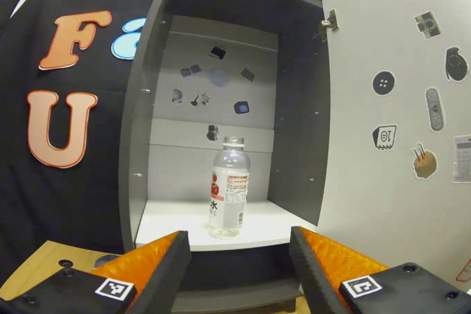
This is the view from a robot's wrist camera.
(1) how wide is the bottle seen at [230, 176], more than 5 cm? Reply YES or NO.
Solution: YES
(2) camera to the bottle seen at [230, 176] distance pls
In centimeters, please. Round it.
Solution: 35 cm
